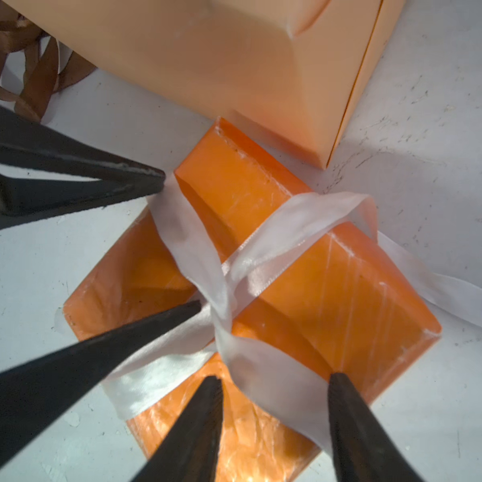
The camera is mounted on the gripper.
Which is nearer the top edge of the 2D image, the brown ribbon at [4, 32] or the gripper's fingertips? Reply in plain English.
The brown ribbon at [4, 32] is nearer the top of the 2D image than the gripper's fingertips.
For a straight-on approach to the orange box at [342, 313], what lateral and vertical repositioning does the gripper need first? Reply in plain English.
26 mm to the right and 16 mm up, then it's aligned.
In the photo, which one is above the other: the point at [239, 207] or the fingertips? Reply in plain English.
The point at [239, 207] appears above the fingertips in the photo.
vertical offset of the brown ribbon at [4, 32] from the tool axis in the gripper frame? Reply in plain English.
A correction of 137 mm up.
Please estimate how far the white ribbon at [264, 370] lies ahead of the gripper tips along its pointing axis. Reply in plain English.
7 mm forward.
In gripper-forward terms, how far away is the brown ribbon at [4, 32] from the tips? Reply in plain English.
Approx. 261 mm.
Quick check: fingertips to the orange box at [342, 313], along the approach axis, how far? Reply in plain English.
About 18 mm, forward only.
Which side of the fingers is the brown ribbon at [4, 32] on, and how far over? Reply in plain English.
Just about 271 mm to the left.
